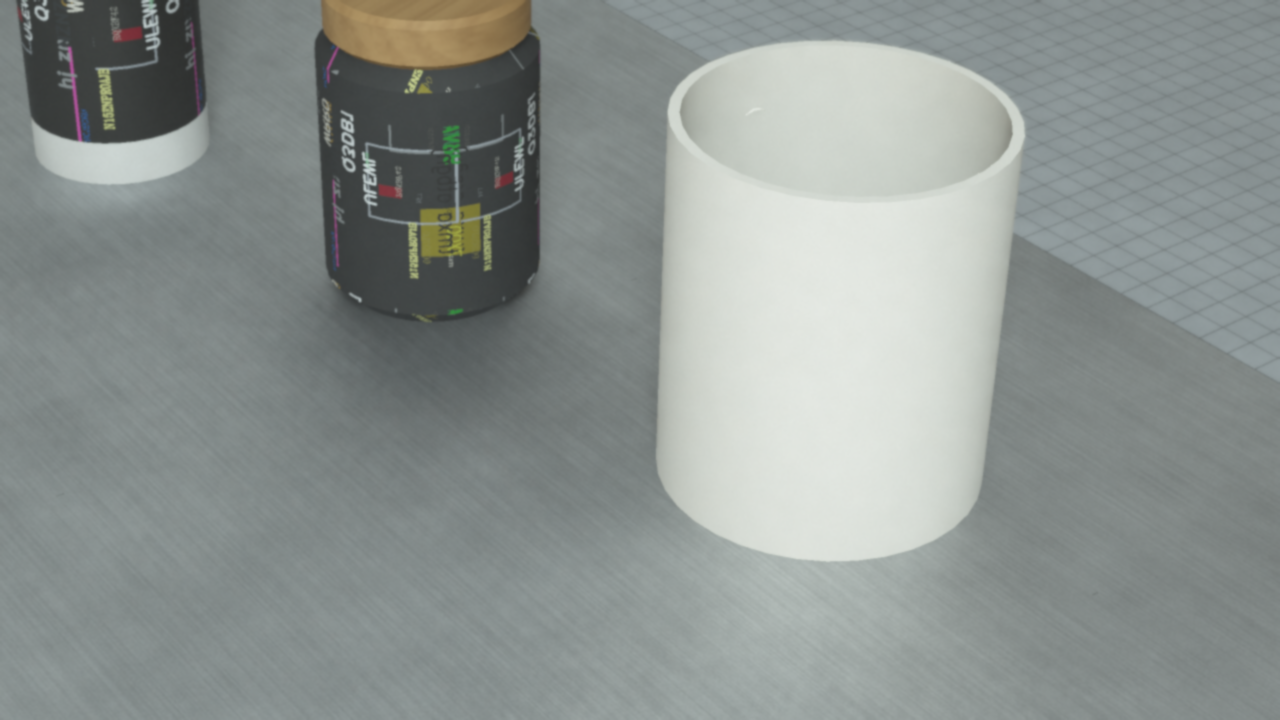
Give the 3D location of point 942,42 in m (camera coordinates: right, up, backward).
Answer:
(0.302, 0.317, -2.401)

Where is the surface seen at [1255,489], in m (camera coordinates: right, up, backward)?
(0.169, -0.036, -0.660)

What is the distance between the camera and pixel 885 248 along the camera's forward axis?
1.897 ft

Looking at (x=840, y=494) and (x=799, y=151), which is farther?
(x=799, y=151)

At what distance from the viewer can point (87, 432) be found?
67.0 cm

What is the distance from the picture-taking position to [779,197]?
57.5 cm

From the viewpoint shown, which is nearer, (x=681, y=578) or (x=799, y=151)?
(x=681, y=578)

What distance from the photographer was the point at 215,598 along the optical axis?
609 mm

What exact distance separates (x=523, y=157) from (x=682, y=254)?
0.112 m

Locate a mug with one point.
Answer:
(832, 296)

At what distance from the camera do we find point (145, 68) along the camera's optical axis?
30.43 inches

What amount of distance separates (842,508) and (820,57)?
123 mm

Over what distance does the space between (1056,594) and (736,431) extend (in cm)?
9.3

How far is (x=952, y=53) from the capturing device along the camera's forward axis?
238.0 cm

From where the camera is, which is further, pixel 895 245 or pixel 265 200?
pixel 265 200

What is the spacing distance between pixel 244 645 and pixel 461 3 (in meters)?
0.197

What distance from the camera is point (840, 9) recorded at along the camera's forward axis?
96.92 inches

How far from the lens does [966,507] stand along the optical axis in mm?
645
